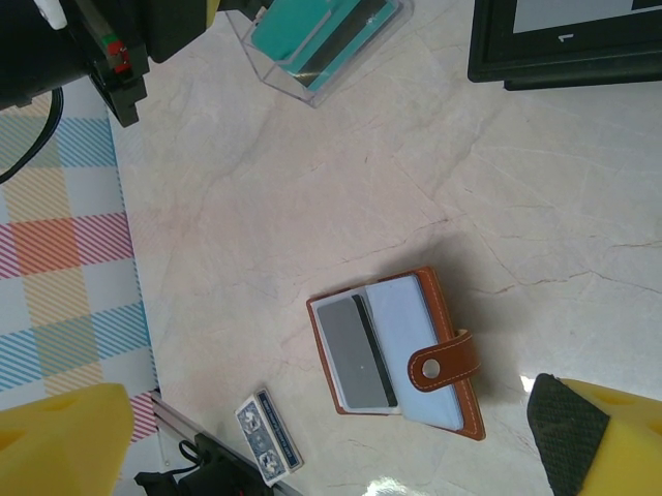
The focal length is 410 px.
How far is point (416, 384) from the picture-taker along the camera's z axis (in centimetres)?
21.4

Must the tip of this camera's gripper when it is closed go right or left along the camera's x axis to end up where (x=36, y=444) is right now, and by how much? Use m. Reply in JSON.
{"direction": "left", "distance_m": 0.048}

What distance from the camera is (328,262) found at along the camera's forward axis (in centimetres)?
34.2

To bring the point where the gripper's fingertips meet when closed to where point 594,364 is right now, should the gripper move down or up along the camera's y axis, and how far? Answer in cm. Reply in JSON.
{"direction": "down", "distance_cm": 2.3}

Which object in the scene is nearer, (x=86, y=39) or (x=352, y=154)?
(x=86, y=39)

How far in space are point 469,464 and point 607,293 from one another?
5.90 inches

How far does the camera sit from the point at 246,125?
395 mm

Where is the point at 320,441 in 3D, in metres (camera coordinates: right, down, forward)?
(-0.006, 0.187, 0.392)

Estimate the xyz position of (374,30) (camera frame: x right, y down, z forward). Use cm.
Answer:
(3.2, -14.2, 26.1)

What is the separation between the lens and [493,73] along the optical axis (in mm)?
178

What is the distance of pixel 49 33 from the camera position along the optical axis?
18.0cm

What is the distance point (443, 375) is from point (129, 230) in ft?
2.334

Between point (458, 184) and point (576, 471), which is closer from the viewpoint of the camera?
point (576, 471)

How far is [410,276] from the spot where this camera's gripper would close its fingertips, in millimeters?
163

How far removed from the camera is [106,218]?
0.741 meters

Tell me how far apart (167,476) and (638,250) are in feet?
1.785

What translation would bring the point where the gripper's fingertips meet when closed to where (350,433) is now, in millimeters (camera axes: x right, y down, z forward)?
(20, 128, 265)

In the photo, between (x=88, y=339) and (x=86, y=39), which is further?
(x=88, y=339)

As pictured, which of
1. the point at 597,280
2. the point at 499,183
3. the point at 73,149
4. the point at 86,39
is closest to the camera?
the point at 86,39

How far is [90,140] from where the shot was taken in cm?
72.8

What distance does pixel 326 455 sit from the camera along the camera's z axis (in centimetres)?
38.9

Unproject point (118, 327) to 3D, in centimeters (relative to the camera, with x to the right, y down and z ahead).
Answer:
(-38.5, 14.4, 75.0)

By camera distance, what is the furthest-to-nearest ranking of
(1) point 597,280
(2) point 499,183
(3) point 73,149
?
(3) point 73,149 > (2) point 499,183 > (1) point 597,280

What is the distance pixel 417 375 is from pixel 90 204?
712 millimetres

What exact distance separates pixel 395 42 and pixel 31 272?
0.691m

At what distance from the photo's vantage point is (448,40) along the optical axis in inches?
9.16

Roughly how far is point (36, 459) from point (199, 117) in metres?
0.450
